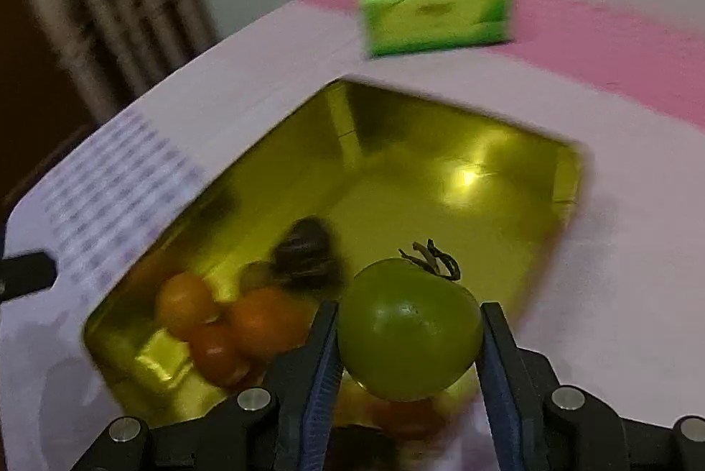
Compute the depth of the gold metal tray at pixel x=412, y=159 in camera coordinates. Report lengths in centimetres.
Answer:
About 29.3cm.
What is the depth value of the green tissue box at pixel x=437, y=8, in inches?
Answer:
About 14.0in.
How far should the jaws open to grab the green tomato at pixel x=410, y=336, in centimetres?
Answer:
About 3.6cm.
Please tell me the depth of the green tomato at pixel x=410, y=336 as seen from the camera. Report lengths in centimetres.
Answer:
About 9.6cm.
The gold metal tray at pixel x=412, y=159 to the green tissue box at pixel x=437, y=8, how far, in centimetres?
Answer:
About 15.3cm.
